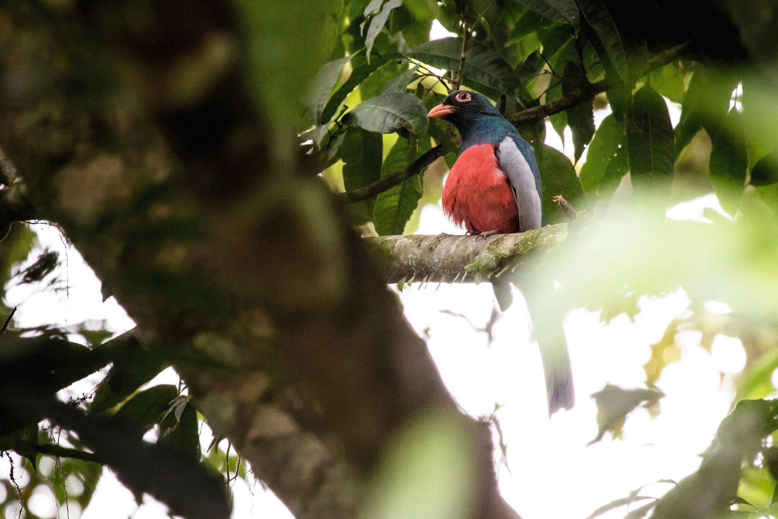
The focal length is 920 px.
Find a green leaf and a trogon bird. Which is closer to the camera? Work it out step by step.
Green leaf: pixel (473, 62), depth ~ 71.4 cm
Trogon bird: pixel (500, 205), depth ~ 93.1 cm
Comparison: 71.4 < 93.1
Closer: green leaf
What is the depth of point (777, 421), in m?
0.551
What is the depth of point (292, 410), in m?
0.360
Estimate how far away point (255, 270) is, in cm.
34.9
